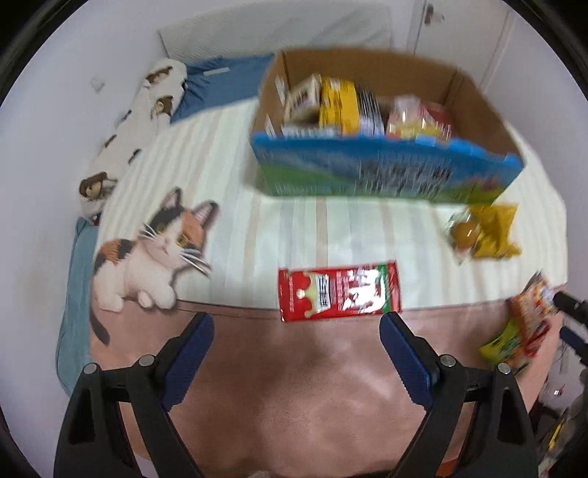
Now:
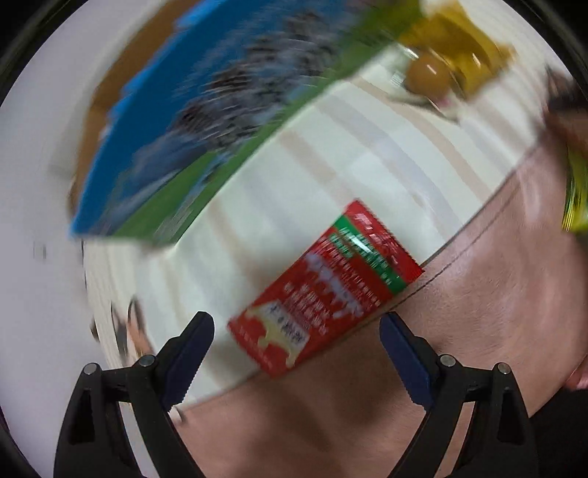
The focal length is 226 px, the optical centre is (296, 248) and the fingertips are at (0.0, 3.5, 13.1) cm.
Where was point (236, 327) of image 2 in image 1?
[290, 275]
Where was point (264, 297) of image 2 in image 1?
[322, 270]
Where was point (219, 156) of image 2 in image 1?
[351, 185]
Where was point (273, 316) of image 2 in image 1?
[319, 283]
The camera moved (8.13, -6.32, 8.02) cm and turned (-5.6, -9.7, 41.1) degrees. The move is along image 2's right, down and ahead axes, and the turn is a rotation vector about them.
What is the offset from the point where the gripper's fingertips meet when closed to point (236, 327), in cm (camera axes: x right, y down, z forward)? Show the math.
In image 1: (290, 275)
Lens distortion: small
With the camera's turn undone = (290, 275) rotated by (5.6, 9.7, -41.1) degrees = (337, 239)
Shift in x = 337 - 236 = 101 px
Pixels from centre = 337 - 296 = 41 px
Depth = (focal length × move right - pixels from centre × move ahead) / shift = (226 × 8.13 - 41 × 8.02) / 101 = (1837.38 - 328.82) / 101 = 1508.56 / 101 = 14.9 cm
Right of the camera ≈ -4.3 cm
Down from the camera ≈ 5.6 cm
From the fingertips = (right, down, depth) - fingertips = (-4.3, 5.6, 14.9) - (0.0, 3.5, 13.1) = (-4.3, 2.1, 1.8) cm
Would closing now pinch that exact spot? no
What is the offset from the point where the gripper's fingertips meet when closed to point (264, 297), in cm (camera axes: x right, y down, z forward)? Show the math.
In image 1: (322, 270)
Lens distortion: small
With the camera's turn undone = (322, 270) rotated by (5.6, 9.7, -41.1) degrees = (359, 213)
Shift in x = 359 - 264 = 95 px
Pixels from centre = 359 - 296 = 63 px
Depth = (focal length × move right - pixels from centre × move ahead) / shift = (226 × 8.13 - 63 × 8.02) / 95 = (1837.38 - 505.26) / 95 = 1332.12 / 95 = 14.0 cm
Right of the camera = (x - centre x) × depth / focal length = (264 - 296) × 14.0 / 226 = -2.0 cm
Down from the camera = (y - centre y) × depth / focal length = (297 - 248) × 14.0 / 226 = 3.0 cm
From the fingertips = (right, down, depth) - fingertips = (-2.0, 3.0, 14.0) - (0.0, 3.5, 13.1) = (-2.0, -0.5, 0.9) cm
Would closing now pinch that exact spot? maybe
